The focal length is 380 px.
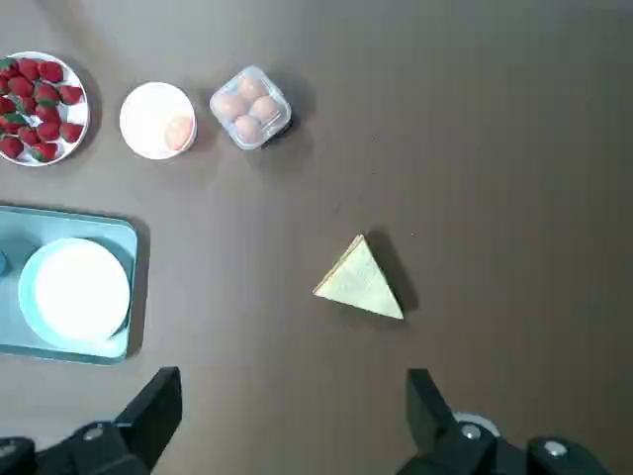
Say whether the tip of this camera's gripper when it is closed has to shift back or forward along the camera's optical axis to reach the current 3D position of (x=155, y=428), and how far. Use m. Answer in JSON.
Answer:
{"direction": "back", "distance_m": 0.036}

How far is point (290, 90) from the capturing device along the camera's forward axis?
62.4 centimetres

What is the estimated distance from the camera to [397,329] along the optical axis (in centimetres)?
64.5

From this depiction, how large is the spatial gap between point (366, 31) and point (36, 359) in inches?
30.95

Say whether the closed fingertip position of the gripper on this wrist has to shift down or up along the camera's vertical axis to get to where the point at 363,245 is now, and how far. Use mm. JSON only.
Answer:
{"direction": "up", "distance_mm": 44}

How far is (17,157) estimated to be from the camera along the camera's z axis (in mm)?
627

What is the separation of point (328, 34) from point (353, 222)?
0.308m

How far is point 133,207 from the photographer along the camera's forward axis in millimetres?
639

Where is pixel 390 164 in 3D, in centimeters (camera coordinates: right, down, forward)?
(11.9, -12.2, 62.8)

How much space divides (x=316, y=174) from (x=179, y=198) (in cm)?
23.2

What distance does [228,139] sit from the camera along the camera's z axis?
63.0 centimetres

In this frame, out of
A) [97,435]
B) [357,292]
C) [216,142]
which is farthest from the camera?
[216,142]

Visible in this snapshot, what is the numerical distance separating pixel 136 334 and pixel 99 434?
0.619 meters

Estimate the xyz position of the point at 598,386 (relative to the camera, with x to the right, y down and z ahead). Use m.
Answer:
(0.475, 0.249, 0.643)

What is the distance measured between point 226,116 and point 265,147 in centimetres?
8.1

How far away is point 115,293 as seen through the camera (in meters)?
0.628

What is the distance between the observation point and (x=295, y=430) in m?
0.658

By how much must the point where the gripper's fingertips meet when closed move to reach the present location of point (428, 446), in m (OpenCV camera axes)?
(0.040, 0.004, -0.048)

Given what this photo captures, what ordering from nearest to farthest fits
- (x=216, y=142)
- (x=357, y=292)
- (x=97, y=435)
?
(x=97, y=435)
(x=357, y=292)
(x=216, y=142)

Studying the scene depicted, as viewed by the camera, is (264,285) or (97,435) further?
(264,285)

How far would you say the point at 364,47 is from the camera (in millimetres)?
617

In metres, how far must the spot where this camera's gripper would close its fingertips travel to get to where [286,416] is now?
0.562

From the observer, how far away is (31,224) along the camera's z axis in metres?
0.638

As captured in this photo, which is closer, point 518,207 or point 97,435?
point 97,435

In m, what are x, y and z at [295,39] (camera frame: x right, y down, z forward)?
(-0.037, -0.325, 0.619)

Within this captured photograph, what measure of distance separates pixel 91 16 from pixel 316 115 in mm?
404

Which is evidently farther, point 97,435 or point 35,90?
point 35,90
